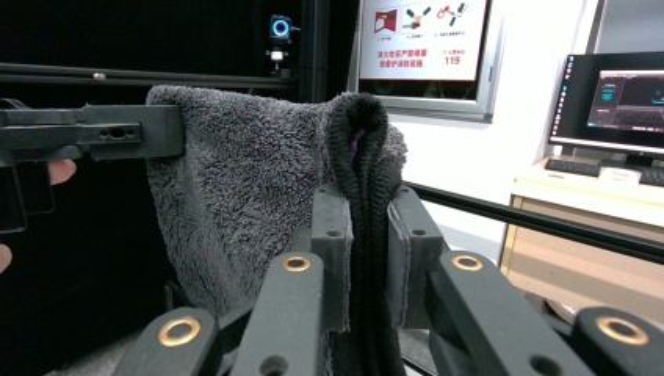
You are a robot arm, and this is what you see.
Need depth of the surface at <620, 229> from the camera. A rough figure will do. Tell me briefly.
The surface at <620, 229> sits about 989 mm away.
Kindly provide the distance between the surface at <434, 80> and the towel at pixel <251, 204>. A rough figure will do. Tell me briefly.
The distance is about 1276 mm.
How far does the surface at <276, 196> sit from the surface at <229, 246>? A rough figure will do. Tell me briefly.
~35 mm
depth of the surface at <583, 234> relative to the surface at <36, 135>, how much more
A rough figure will do. Tell me briefly.
That's about 669 mm.
How far does the camera sit from the surface at <229, 246>? A rough figure will do. Tell me briefly.
147 mm from the camera.
how far the surface at <620, 229> from the surface at <36, 135>
A rough figure will do. Tell me briefly.
They're about 1298 mm apart.
Nearer to camera: the towel at pixel <251, 204>, or the surface at <360, 27>? Tell me briefly.
the towel at pixel <251, 204>
whats closer to the camera the surface at <276, 196> or the surface at <434, 80>
Tell me briefly.
The surface at <276, 196> is in front.
